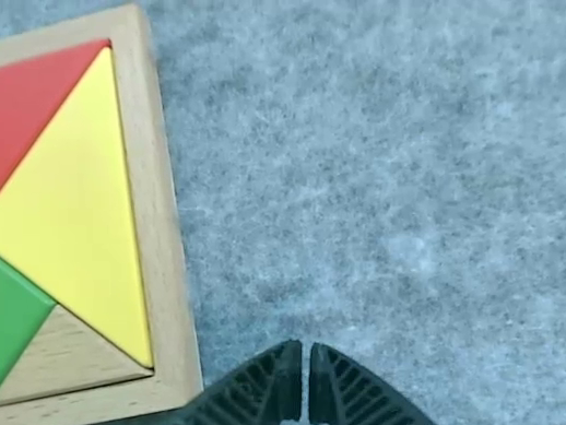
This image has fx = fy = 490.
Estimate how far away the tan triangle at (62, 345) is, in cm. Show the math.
Actual size ~ 2.3 cm
Endpoints: (55, 307), (71, 390)
Size in the image = sqrt((71 - 55)**2 + (390 - 307)**2) = 85 px
Depth = focal length * actual size / size in the image = 490 * 2.3 / 85 = 13.3 cm
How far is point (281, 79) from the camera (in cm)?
15.1
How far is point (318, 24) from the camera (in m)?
0.152
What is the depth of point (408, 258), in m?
0.140
